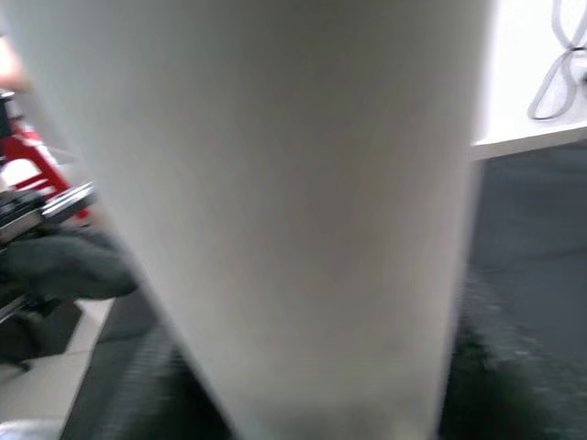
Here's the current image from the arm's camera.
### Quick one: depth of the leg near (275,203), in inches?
2 in

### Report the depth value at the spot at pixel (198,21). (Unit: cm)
4 cm

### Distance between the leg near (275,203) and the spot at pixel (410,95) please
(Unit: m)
0.02 m

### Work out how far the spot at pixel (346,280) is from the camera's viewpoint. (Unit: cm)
5 cm

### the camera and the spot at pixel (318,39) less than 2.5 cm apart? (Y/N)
N

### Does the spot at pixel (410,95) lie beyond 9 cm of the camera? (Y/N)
N

